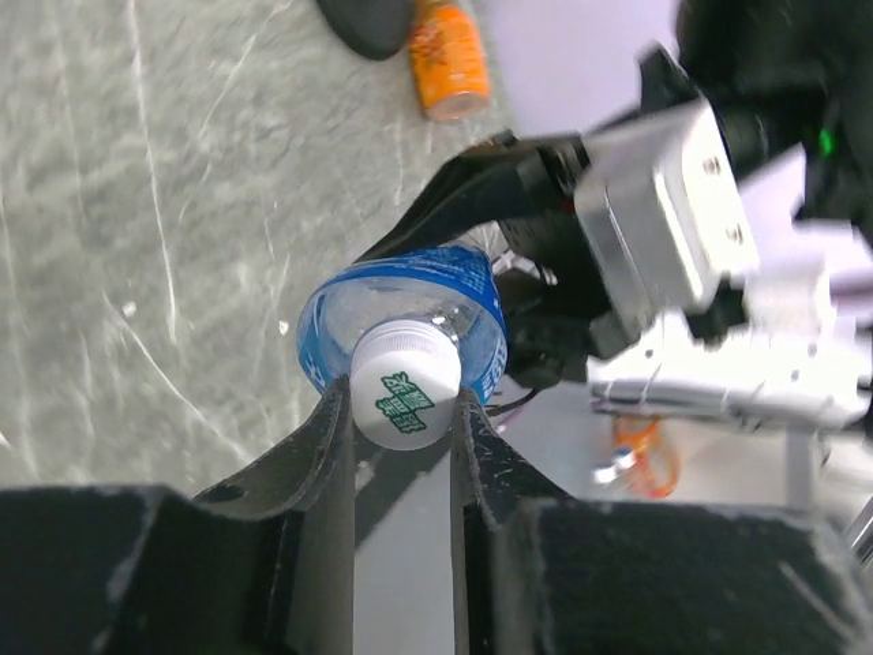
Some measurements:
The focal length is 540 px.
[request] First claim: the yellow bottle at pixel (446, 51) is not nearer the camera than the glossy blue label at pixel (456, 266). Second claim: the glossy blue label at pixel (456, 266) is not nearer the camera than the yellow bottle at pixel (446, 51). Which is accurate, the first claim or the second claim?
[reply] The first claim
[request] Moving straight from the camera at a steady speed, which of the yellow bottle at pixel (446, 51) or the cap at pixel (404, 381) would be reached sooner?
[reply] The cap
